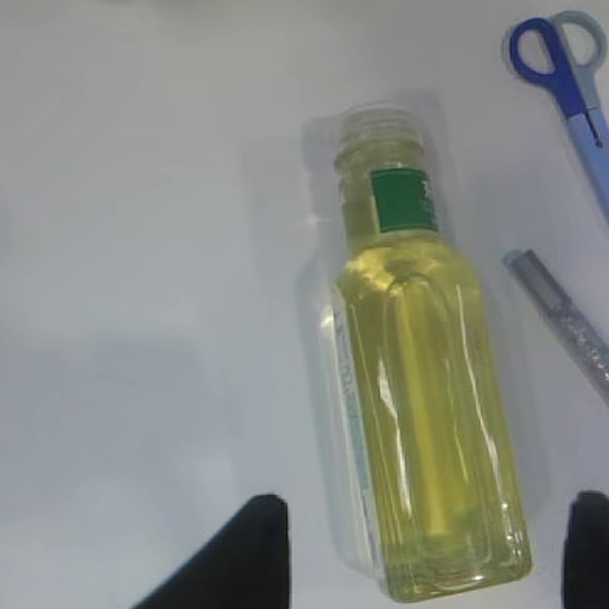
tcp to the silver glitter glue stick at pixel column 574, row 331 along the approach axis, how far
~233mm
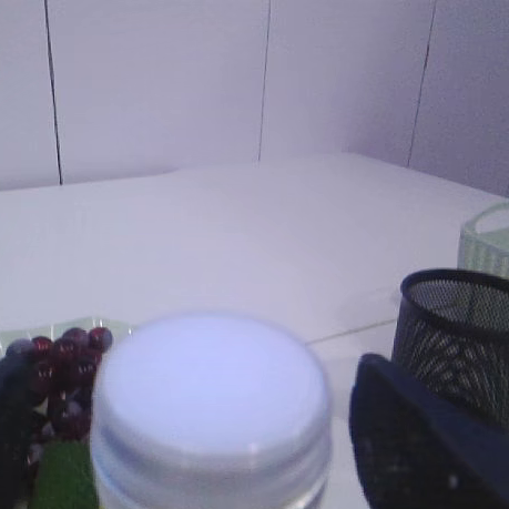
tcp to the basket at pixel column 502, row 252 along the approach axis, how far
~276mm
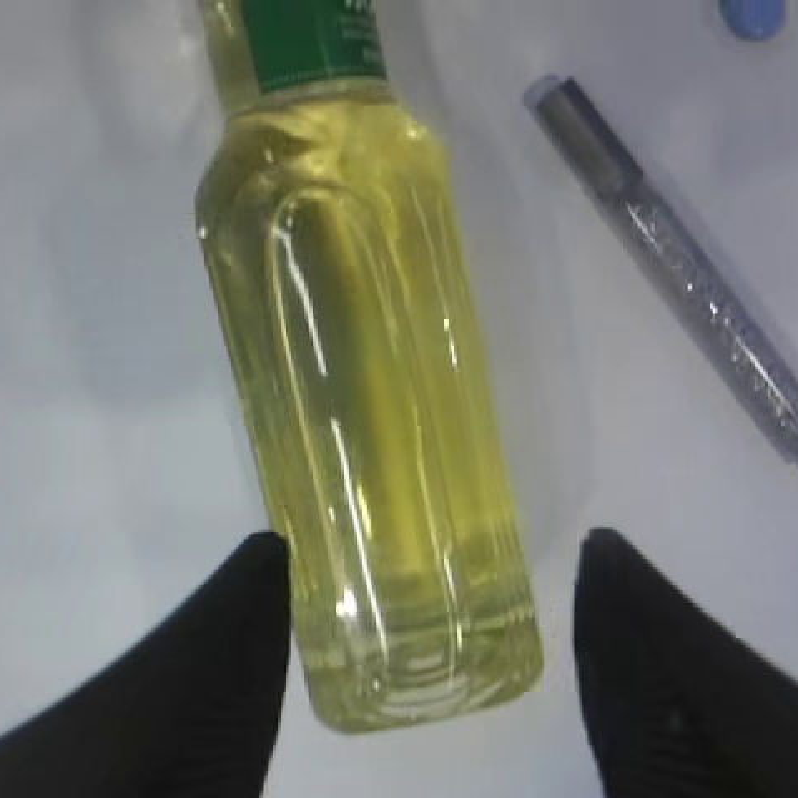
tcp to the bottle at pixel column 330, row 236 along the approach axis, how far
~75mm
